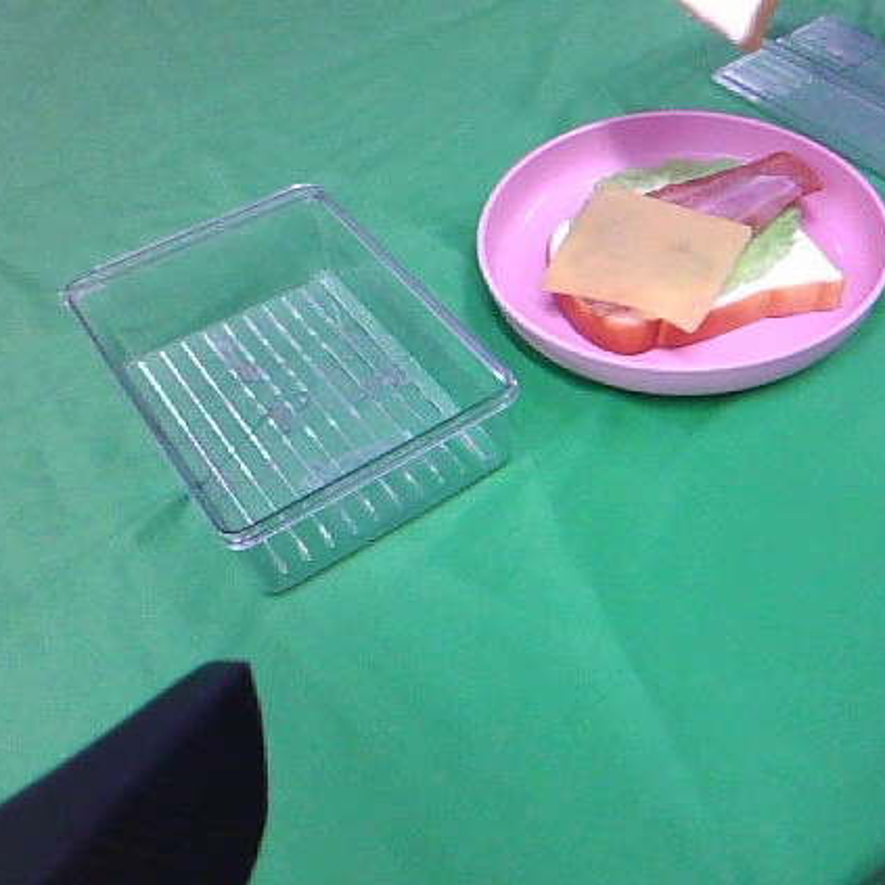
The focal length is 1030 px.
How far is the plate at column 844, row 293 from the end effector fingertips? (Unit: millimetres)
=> 429 millimetres
